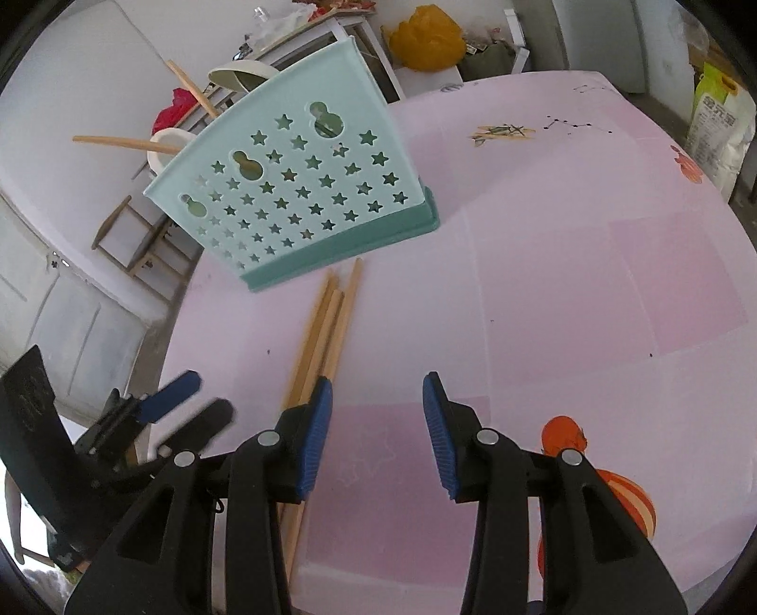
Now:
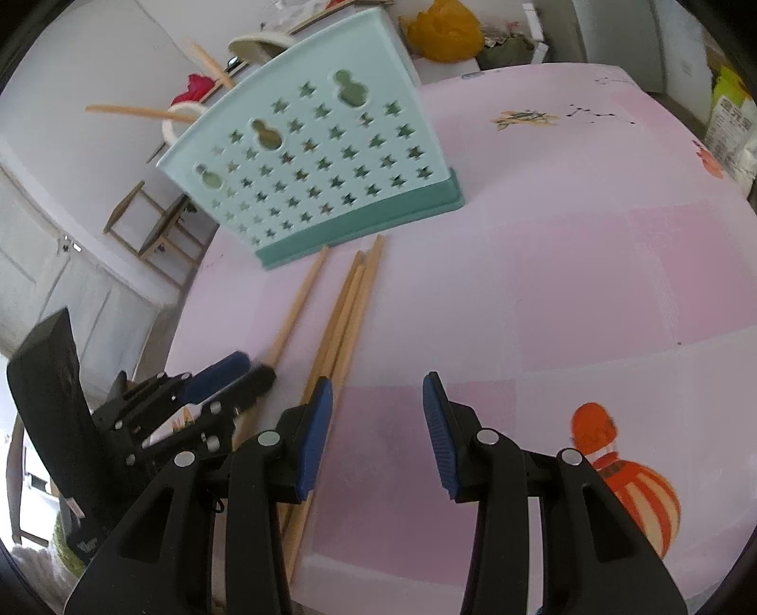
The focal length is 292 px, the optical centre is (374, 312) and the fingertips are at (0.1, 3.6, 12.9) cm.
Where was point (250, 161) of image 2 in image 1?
[233, 190]
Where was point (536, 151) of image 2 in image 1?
[513, 167]
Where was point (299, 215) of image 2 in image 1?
[282, 240]
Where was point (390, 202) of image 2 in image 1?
[368, 226]
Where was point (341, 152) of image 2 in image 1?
[319, 180]
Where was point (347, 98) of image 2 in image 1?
[323, 129]
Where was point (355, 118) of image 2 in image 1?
[331, 148]
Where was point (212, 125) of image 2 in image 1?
[195, 157]
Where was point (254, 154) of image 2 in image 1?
[236, 184]
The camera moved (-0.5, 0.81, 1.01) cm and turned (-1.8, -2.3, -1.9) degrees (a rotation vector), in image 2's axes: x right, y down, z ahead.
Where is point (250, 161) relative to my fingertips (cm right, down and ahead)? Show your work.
Match in image 1: (233, 190)
Lens distortion: too large to triangulate
Depth by eye ≈ 16.2 cm
Right of the camera ≈ -8.2 cm
Down from the camera ≈ -10.0 cm
Offset = (right, down, depth) - fingertips = (-8.2, -10.0, 16.2) - (0.1, 3.6, 12.9) = (-8.3, -13.6, 3.3) cm
If I closed now, would that point be between the fingertips? no
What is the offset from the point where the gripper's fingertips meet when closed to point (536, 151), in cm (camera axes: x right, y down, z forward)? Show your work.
Match in image 1: (513, 167)
Lens distortion: too large to triangulate
Depth by eye ≈ 18.5 cm
Right of the camera ≈ 13.3 cm
Down from the camera ≈ -13.2 cm
Offset = (right, down, depth) - fingertips = (13.3, -13.2, 18.5) - (0.1, 3.6, 12.9) = (13.2, -16.8, 5.6) cm
If I closed now, would that point be between the fingertips? no
